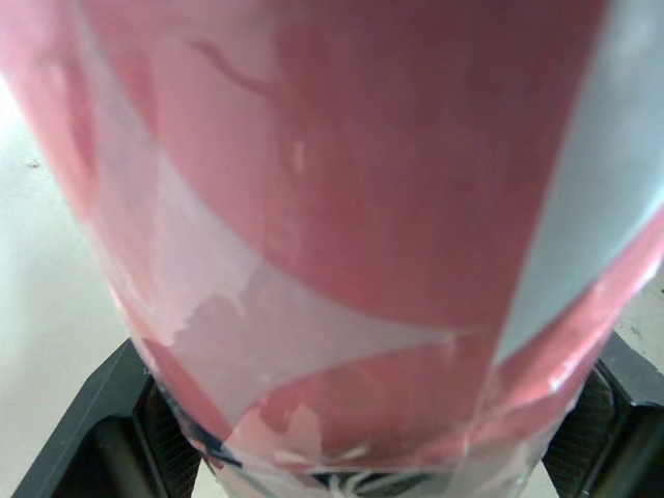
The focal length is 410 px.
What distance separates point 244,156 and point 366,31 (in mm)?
22

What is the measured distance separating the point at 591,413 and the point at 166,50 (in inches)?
3.32

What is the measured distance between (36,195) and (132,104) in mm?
105

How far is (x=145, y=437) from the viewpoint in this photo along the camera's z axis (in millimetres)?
63

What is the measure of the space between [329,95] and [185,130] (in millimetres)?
20

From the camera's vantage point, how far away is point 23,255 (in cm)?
13.2

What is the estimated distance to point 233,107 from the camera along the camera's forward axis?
2.11 inches

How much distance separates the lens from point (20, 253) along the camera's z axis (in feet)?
0.43

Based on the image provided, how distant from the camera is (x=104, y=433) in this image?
6.0cm

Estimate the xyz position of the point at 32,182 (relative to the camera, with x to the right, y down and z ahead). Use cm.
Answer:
(-10.2, -2.2, 13.7)

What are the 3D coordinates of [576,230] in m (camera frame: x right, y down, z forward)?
(0.037, -0.003, 0.061)

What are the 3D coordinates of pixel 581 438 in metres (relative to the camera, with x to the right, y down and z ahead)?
(0.041, 0.032, 0.067)

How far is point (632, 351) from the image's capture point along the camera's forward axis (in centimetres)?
6.6

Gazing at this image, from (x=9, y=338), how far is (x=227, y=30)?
0.418 feet

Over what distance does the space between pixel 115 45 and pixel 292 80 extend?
28 millimetres

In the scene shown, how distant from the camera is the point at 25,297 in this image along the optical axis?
0.421 feet

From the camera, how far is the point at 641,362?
64 mm

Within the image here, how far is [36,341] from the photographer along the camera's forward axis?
0.407ft
